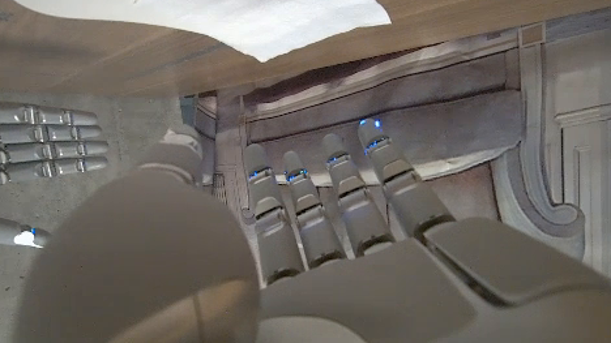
The direct distance between the surface at x=447, y=38 and the surface at x=434, y=166 works out to 17.9 cm.
Seen from the camera, the surface at x=136, y=9 lies at a depth of 21.7 cm.
Depth comparison of the surface at x=447, y=38 and the surface at x=247, y=80: the farther is the surface at x=247, y=80.
Comparing the surface at x=166, y=82 with the surface at x=460, y=33, the object at greater depth is the surface at x=166, y=82.
The surface at x=460, y=33 and the surface at x=166, y=82 are 54.7 cm apart.
In camera coordinates, the surface at x=434, y=166 has a depth of 49.6 cm.
